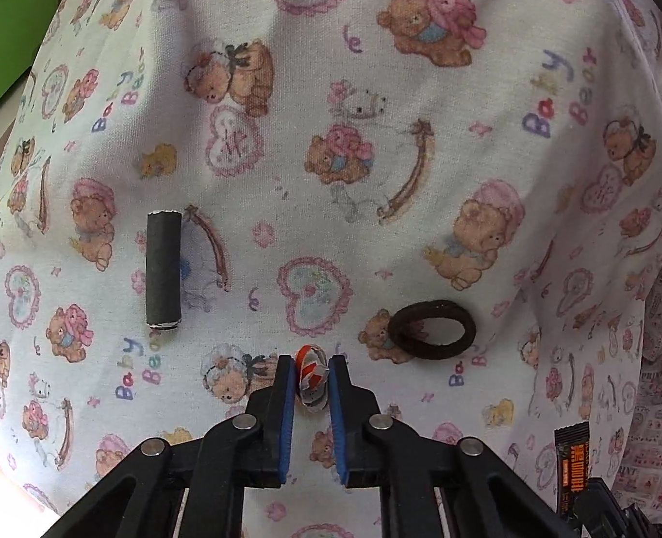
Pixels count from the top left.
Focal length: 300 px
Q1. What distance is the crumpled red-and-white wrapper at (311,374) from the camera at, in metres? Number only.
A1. 0.113

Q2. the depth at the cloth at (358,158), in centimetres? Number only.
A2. 10.2

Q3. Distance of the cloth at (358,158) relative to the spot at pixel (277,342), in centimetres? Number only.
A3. 8.5

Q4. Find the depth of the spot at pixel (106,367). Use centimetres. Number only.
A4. 10.7

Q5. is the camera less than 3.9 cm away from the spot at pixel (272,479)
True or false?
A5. False

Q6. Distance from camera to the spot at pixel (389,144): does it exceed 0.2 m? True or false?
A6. False

